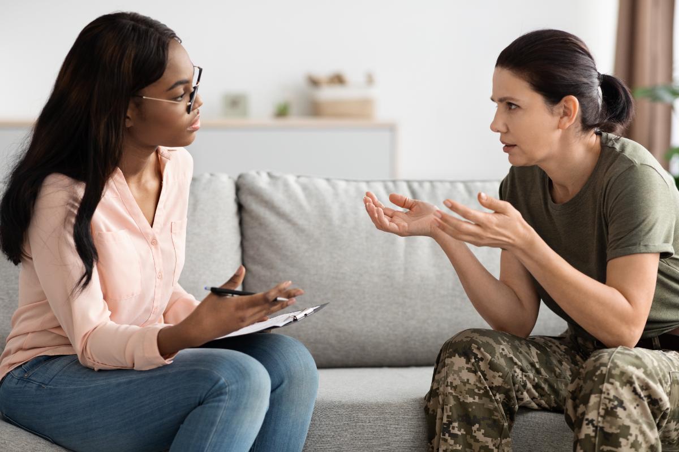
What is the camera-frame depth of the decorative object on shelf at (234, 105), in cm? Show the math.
Edges: (236, 92), (236, 118)
Real span parallel to the image plane: about 15.6 cm
Apparent span = 118 - 92 = 26 px
Focal length: about 730 px
Depth = focal length * real span / apparent span = 730 * 15.6 / 26 = 438.0 cm
